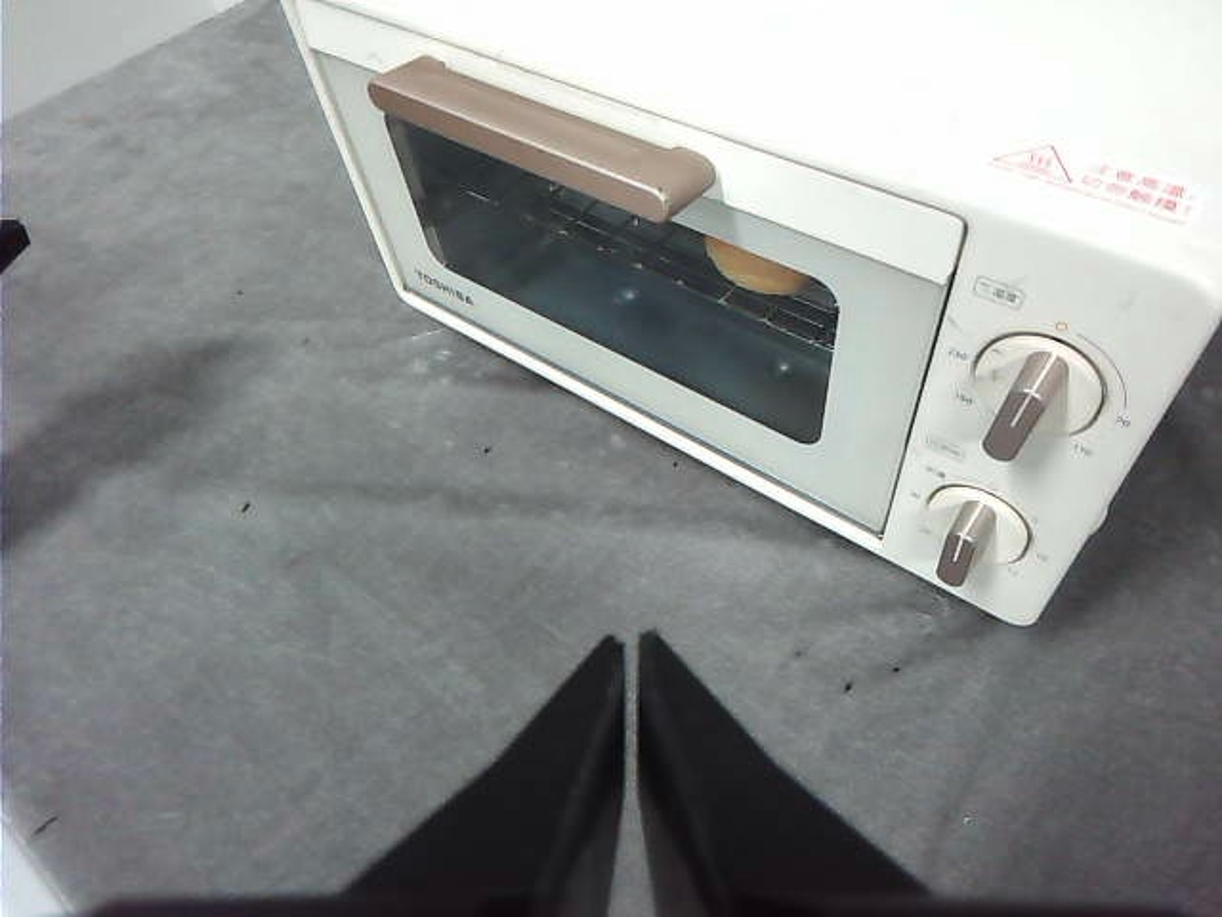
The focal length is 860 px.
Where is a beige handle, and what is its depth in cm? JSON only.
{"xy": [604, 163], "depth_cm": 27.5}
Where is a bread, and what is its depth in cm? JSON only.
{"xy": [745, 268], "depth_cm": 32.7}
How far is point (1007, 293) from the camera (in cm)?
24.1
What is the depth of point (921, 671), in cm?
36.3
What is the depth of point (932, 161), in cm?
23.9
